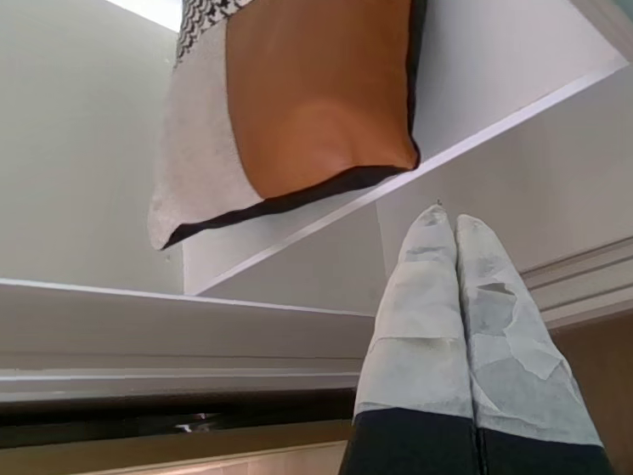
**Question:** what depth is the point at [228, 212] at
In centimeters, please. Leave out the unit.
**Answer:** 62.6

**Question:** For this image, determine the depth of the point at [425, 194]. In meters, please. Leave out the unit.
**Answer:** 1.134

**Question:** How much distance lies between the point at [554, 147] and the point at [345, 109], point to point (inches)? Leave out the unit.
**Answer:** 24.3

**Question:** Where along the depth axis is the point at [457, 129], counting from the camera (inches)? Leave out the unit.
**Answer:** 18.6

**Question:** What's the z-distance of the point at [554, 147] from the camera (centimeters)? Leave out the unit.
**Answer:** 93.5

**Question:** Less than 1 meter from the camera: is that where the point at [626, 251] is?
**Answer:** Yes.

